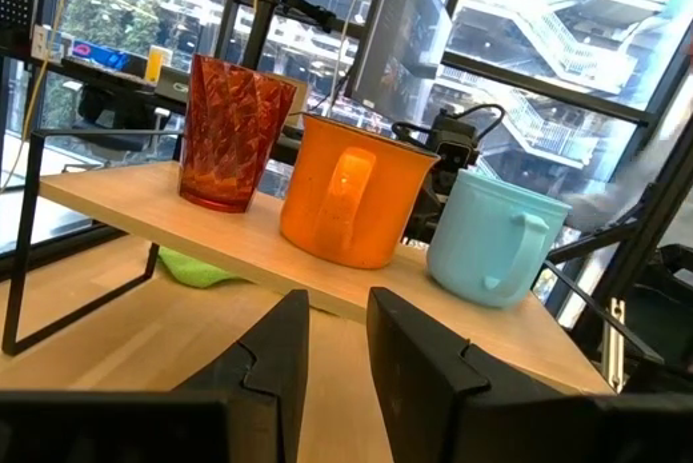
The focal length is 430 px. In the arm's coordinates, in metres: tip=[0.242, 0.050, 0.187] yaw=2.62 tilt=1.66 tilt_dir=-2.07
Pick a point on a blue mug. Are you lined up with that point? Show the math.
Blue mug: at (501, 222)
Where the gripper would land if it went straight down: below the picture
Error right in the picture ≈ 0.133 m
Error up in the picture ≈ 0.195 m
Picture right, in the arm's axes = (cos(yaw), sin(yaw)) = (cos(2.62), sin(2.62)) = (-0.867, 0.498)
Picture up, in the arm's axes = (-sin(yaw), cos(yaw)) = (-0.498, -0.867)
Move = error right * picture right + error up * picture up = 0.133 * (-0.867, 0.498) + 0.195 * (-0.498, -0.867) = (-0.212, -0.103) m
Goal = tip + move = (0.242, 0.050) + (-0.212, -0.103) = (0.030, -0.053) m
Distance to move = sqrt((-0.212)^2 + (-0.103)^2) = 0.236 m
Lined up (within 0.02 m)? 0.236 >= 0.02, so no
